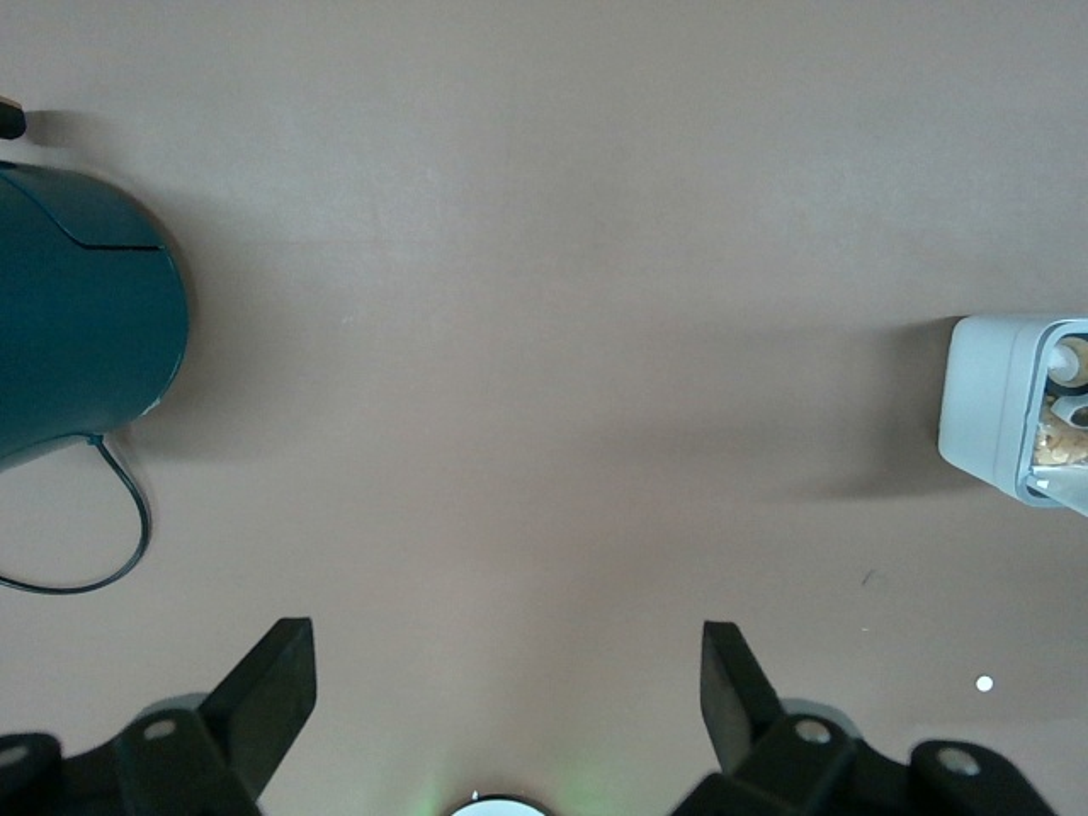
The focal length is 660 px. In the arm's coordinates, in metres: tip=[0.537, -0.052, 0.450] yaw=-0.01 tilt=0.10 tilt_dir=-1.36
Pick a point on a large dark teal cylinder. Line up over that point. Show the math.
Large dark teal cylinder: at (79, 323)
Where the gripper would land: (528, 393)
Error right in the image ≈ -0.298 m
Error up in the image ≈ 0.079 m
Image right, in the arm's axes = (cos(yaw), sin(yaw)) = (cos(-0.01), sin(-0.01)) = (1.000, -0.010)
Image up, in the arm's axes = (-sin(yaw), cos(yaw)) = (0.010, 1.000)
Move = error right × image right + error up × image up = -0.298 × (1.000, -0.010) + 0.079 × (0.010, 1.000) = (-0.297, 0.082) m
Goal = tip + move = (0.537, -0.052) + (-0.297, 0.082) = (0.240, 0.030) m
Length of the move = √((-0.297)² + 0.082²) = 0.308 m
Already lined up (within 0.02 m)? 0.308 ≥ 0.02, so no
